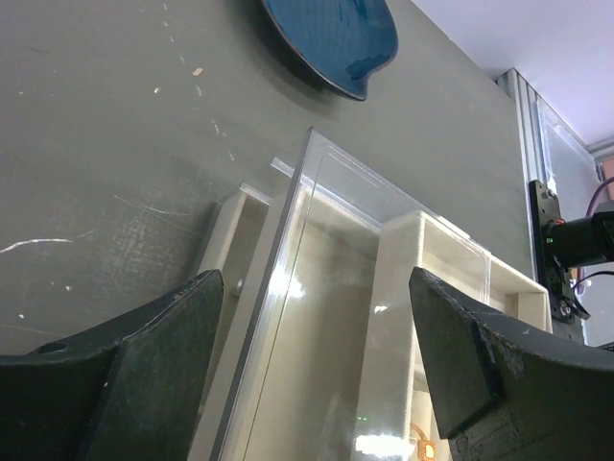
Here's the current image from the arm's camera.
Need the closer of pixel 534,271 and pixel 556,168 to the camera. The closer one is pixel 534,271.
Need to know the nearer one: pixel 149,348 or pixel 286,229. Pixel 149,348 is closer to the camera.
How far is pixel 48,89 from where the picture was taken (m)? 0.198 metres or so.
From this vantage point, how far off is pixel 175,181 (m)? The depth is 0.228 metres.
